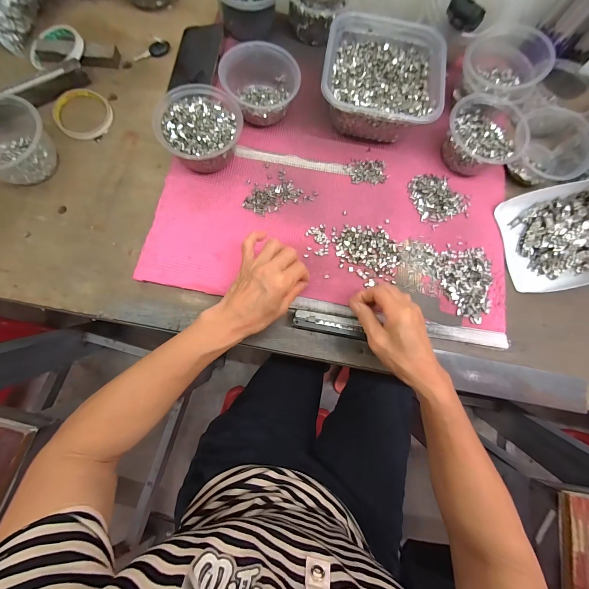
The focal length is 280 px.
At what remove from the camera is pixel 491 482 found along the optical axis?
0.992ft

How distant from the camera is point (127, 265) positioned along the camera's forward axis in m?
0.397

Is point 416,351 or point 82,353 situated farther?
point 82,353

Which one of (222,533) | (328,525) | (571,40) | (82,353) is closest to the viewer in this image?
(222,533)

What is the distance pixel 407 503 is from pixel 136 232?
81.5 centimetres

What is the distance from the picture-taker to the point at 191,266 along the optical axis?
15.56 inches

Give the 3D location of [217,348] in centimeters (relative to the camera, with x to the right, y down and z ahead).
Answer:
(-8.5, 6.0, 31.2)

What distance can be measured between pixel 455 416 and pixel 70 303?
489 mm

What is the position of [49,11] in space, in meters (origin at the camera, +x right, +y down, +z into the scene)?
(-0.424, -0.490, 0.489)

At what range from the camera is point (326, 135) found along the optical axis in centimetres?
45.9

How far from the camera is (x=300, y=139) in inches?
17.85

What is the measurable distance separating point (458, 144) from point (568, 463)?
81.3cm

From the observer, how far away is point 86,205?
41.3 centimetres

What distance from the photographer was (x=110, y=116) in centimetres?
44.5

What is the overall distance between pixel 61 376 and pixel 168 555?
881 millimetres

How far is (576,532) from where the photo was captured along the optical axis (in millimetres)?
395

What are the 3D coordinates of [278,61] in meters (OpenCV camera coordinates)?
(-0.023, -0.335, 0.405)

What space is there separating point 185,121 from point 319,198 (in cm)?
20.9

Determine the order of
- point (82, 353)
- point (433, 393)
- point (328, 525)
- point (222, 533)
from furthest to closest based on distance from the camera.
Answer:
point (82, 353), point (328, 525), point (433, 393), point (222, 533)

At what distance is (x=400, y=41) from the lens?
0.437 metres

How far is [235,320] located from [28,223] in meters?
0.345

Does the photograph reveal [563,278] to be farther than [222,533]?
Yes

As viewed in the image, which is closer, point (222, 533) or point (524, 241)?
point (222, 533)
